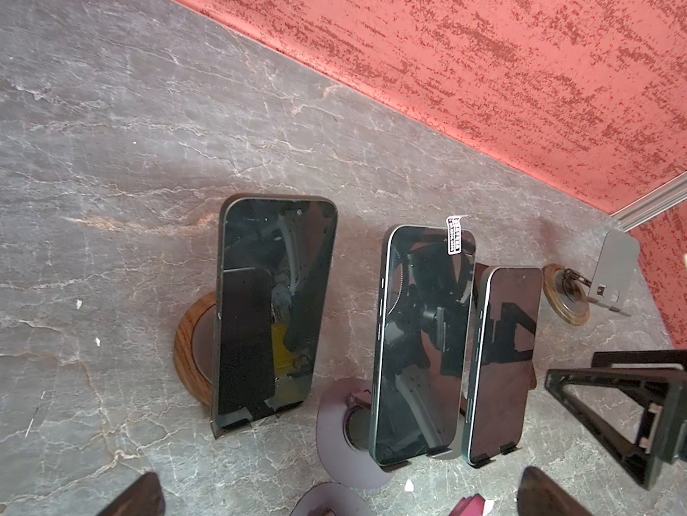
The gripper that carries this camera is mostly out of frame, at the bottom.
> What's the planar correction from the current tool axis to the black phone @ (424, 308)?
Right 5.6 cm, then down 2.8 cm
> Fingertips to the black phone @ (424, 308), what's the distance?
About 15.0 cm
